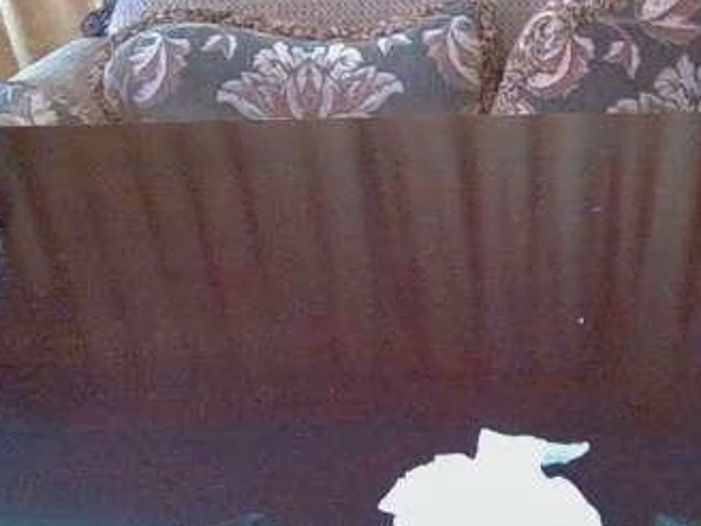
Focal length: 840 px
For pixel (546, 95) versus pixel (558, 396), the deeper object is pixel (546, 95).
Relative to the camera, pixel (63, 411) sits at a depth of thirty-one centimetres.
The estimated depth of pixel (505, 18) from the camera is one hundred fifty-one centimetres.
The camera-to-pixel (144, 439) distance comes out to twenty-nine centimetres.
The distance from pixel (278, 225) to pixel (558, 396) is nineteen centimetres.
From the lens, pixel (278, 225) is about forty-two centimetres away.
